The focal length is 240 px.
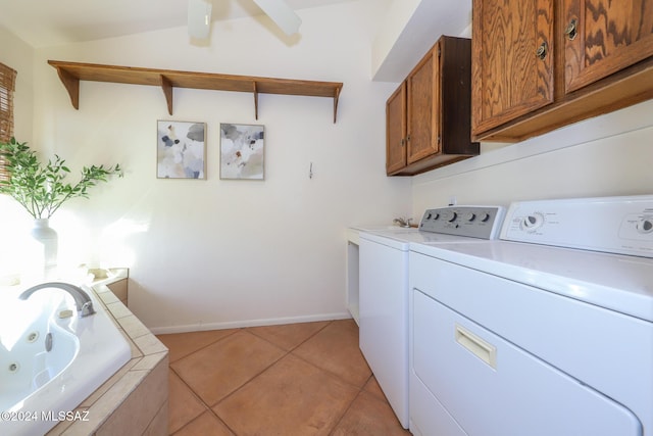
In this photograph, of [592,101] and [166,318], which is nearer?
[592,101]

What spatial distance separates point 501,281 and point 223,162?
6.76 ft

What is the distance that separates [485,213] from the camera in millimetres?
1212

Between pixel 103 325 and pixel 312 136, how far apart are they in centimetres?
187

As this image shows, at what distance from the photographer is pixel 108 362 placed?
75cm

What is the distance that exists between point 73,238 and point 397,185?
2.79 meters

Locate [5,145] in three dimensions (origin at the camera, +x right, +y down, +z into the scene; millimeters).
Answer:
(-2109, -476, 1557)

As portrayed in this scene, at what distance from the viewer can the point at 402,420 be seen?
42.7 inches

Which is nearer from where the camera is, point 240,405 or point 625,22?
point 625,22

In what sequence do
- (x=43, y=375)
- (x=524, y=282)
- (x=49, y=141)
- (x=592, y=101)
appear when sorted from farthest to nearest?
(x=49, y=141) → (x=43, y=375) → (x=592, y=101) → (x=524, y=282)

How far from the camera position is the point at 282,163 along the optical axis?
2.14m

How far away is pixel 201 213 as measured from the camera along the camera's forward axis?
6.72 feet

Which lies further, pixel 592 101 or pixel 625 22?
pixel 592 101

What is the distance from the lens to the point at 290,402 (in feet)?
4.17

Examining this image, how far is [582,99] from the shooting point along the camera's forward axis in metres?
0.75

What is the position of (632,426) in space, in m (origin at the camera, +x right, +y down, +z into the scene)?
(0.49, 0.33, 0.38)

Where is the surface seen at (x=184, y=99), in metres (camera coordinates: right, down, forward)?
(-1.20, -1.00, 2.00)

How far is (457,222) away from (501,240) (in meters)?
0.29

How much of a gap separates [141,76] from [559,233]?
2.75 meters

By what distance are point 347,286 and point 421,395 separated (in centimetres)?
121

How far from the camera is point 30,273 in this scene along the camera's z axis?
1.63m

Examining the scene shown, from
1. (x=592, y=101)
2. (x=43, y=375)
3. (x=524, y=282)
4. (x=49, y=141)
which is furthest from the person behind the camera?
(x=49, y=141)

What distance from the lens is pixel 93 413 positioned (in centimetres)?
61
